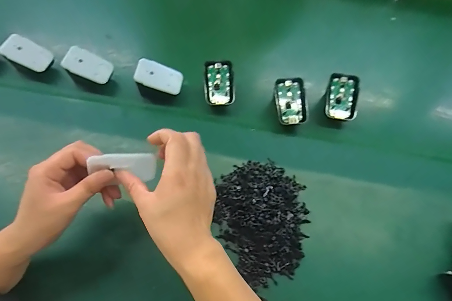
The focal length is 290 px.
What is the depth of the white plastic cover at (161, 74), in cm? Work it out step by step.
Edge pixels: (135, 69), (182, 85)
Real size ≈ 7.4 cm
Apparent size = √((182 − 135)² + (85 − 69)²) = 50 px
Distance from the camera = focal length × real size ÷ apparent size = 290 × 7.4 ÷ 50 = 42.9 cm
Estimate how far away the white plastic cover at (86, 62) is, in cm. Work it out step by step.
Edge pixels: (65, 54), (110, 77)
Real size ≈ 7.8 cm
Apparent size = √((110 − 65)² + (77 − 54)²) = 51 px
Distance from the camera = focal length × real size ÷ apparent size = 290 × 7.8 ÷ 51 = 44.4 cm
